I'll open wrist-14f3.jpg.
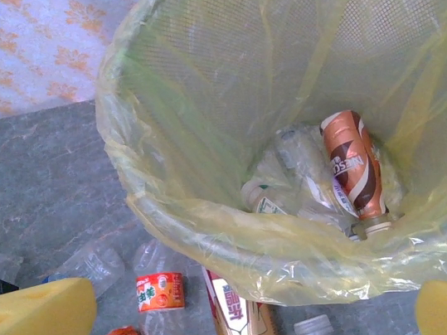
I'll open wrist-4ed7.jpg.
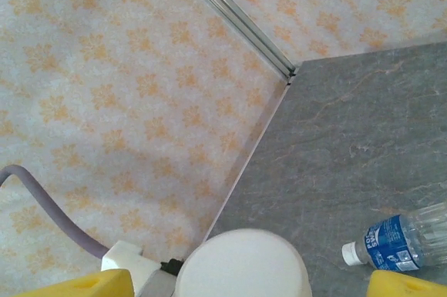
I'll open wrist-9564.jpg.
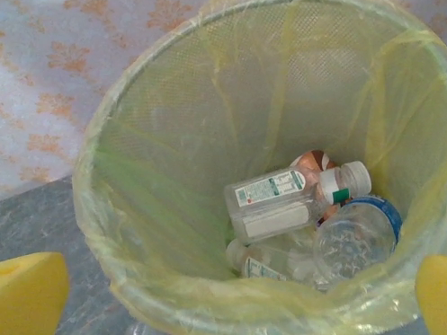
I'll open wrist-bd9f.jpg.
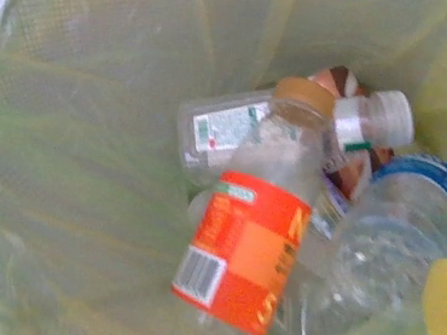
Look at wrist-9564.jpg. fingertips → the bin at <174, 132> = 271 mm
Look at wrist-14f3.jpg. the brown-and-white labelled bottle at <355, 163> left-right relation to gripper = Right
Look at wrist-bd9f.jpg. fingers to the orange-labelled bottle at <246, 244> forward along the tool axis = 126 mm
